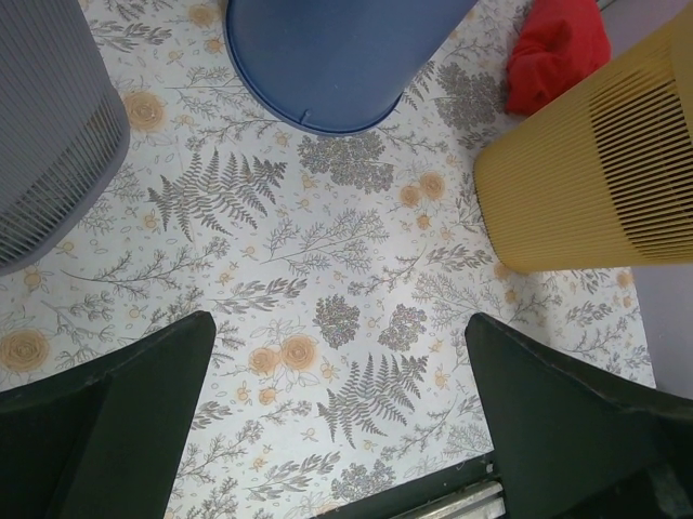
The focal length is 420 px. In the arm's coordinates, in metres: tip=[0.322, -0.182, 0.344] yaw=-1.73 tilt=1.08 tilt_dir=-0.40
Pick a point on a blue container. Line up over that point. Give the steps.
Blue container: at (330, 65)
Spot straight below the gripper: (220, 326)
Gap right in the image: about 0.078 m
Gap up in the image: about 0.253 m
Image right, in the arm's axes = (cos(yaw), sin(yaw)) = (cos(-1.73), sin(-1.73)) = (-0.159, -0.987)
Image up, in the arm's axes = (-sin(yaw), cos(yaw)) = (0.987, -0.159)
Move = gap right * image right + gap up * image up = 0.078 * (-0.159, -0.987) + 0.253 * (0.987, -0.159) = (0.237, -0.117) m
New position = tip + move = (0.322, -0.182) + (0.237, -0.117) = (0.559, -0.299) m
Distance to move = sqrt(0.237^2 + (-0.117)^2) = 0.264 m
Lined up already (within 0.02 m)? 0.264 >= 0.02, so no
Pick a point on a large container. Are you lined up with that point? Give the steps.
Large container: at (63, 119)
Spot straight below the gripper: (220, 326)
Gap right in the image: about -0.133 m
Gap up in the image: about 0.146 m
Image right, in the arm's axes = (cos(yaw), sin(yaw)) = (cos(-1.73), sin(-1.73)) = (-0.159, -0.987)
Image up, in the arm's axes = (-sin(yaw), cos(yaw)) = (0.987, -0.159)
Move = gap right * image right + gap up * image up = -0.133 * (-0.159, -0.987) + 0.146 * (0.987, -0.159) = (0.165, 0.108) m
New position = tip + move = (0.322, -0.182) + (0.165, 0.108) = (0.487, -0.074) m
Distance to move = sqrt(0.165^2 + 0.108^2) = 0.197 m
Lined up (within 0.02 m)? 0.197 >= 0.02, so no
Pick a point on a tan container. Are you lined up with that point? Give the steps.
Tan container: at (586, 188)
Spot straight below the gripper: (220, 326)
Gap right in the image: about 0.344 m
Gap up in the image: about 0.143 m
Image right, in the arm's axes = (cos(yaw), sin(yaw)) = (cos(-1.73), sin(-1.73)) = (-0.159, -0.987)
Image up, in the arm's axes = (-sin(yaw), cos(yaw)) = (0.987, -0.159)
Move = gap right * image right + gap up * image up = 0.344 * (-0.159, -0.987) + 0.143 * (0.987, -0.159) = (0.086, -0.362) m
New position = tip + move = (0.322, -0.182) + (0.086, -0.362) = (0.408, -0.544) m
Distance to move = sqrt(0.086^2 + (-0.362)^2) = 0.372 m
Lined up (within 0.02 m)? 0.372 >= 0.02, so no
